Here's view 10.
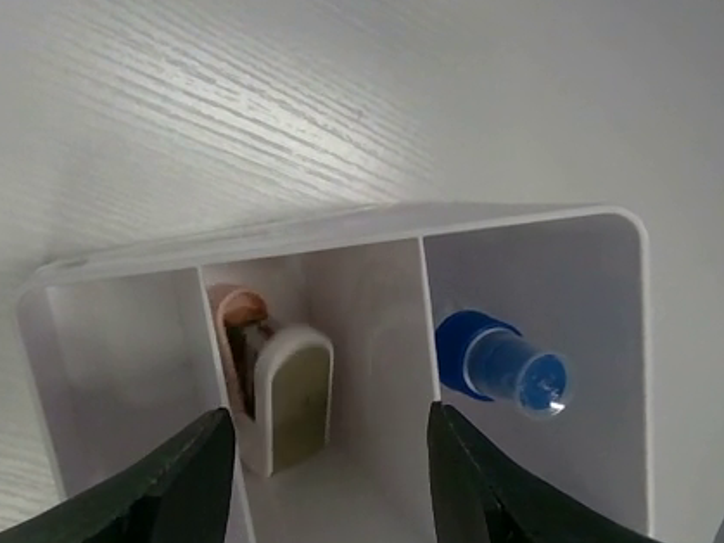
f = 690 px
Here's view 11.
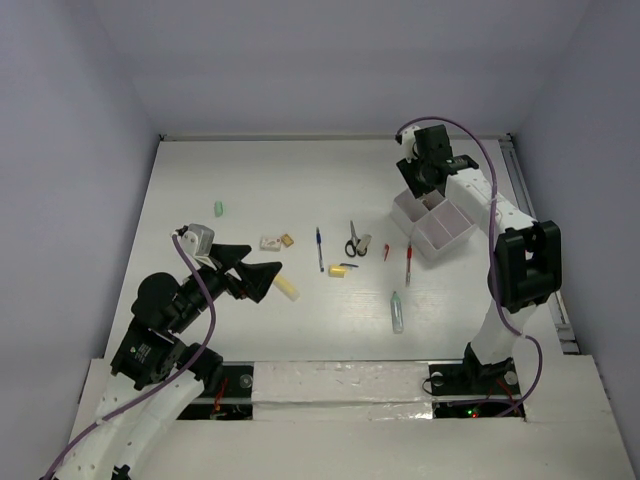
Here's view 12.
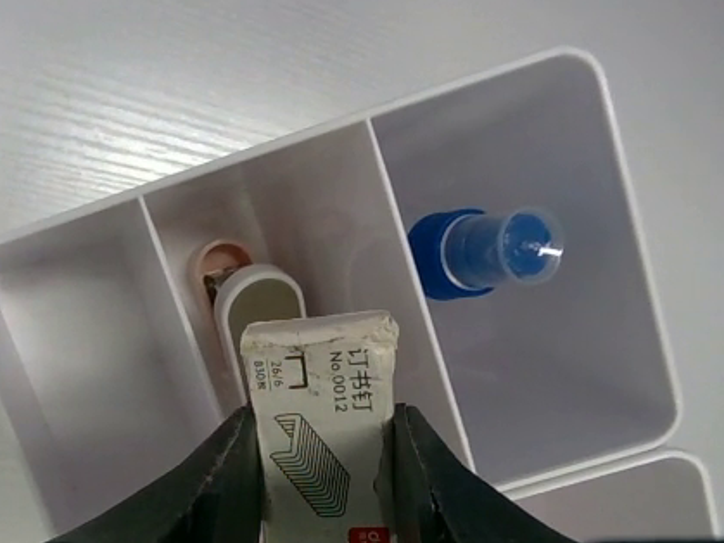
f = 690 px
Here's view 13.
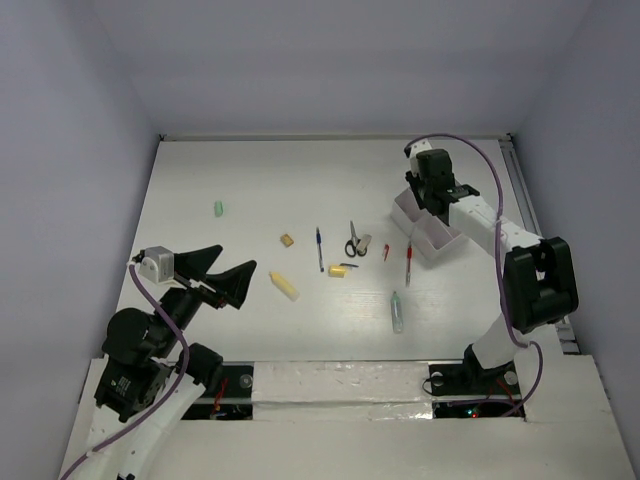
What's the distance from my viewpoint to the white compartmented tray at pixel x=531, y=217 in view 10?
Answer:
About 16.1 centimeters.
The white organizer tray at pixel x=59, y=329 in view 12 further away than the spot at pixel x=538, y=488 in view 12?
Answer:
Yes.
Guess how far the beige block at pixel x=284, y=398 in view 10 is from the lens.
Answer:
About 20.3 centimeters.
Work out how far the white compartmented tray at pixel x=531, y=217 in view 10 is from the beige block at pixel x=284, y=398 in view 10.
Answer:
About 9.1 centimeters.
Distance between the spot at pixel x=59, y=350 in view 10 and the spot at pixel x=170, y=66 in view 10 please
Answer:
About 10.7 centimeters.
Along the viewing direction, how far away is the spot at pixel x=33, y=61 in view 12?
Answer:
About 23.0 centimeters.
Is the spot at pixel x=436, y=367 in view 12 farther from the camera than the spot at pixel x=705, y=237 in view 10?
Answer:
No.
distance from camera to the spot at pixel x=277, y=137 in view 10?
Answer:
About 26.2 centimeters.
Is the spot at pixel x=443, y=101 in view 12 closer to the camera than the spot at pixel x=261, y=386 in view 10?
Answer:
Yes.
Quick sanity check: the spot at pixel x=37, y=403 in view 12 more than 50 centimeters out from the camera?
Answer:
No.
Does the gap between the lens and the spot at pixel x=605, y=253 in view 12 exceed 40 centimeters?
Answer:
No.
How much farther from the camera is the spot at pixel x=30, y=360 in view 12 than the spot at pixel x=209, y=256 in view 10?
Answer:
5.6 centimeters.
